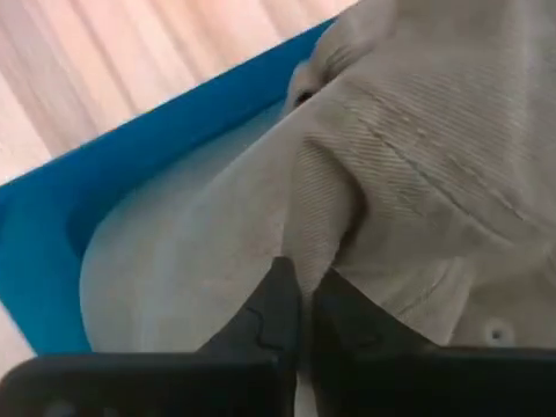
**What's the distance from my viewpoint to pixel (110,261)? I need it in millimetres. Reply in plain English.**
Seen from the camera, pixel (110,261) lies at a depth of 190 mm.

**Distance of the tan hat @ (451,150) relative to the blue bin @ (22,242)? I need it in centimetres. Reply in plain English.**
distance from the blue bin @ (22,242) to the tan hat @ (451,150) is roughly 16.8 cm

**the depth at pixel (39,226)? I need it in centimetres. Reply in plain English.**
The depth of pixel (39,226) is 16.6 cm.

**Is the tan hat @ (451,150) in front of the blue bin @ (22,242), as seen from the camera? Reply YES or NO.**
YES

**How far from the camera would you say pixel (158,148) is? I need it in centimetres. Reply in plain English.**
Pixel (158,148) sits 19.6 cm from the camera.

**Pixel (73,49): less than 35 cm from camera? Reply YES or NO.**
YES

